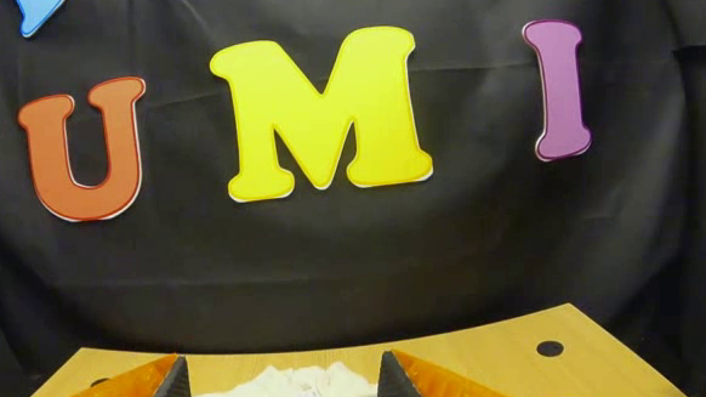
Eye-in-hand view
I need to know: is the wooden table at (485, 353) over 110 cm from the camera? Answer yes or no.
no
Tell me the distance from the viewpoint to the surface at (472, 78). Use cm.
63.6 cm or so.
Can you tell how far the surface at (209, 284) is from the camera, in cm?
Looks like 65.6 cm.
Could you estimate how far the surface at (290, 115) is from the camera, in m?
Roughly 0.607 m from the viewpoint.
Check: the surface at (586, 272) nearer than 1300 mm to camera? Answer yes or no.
yes
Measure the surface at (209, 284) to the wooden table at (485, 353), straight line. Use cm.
Estimated: 52.6 cm.
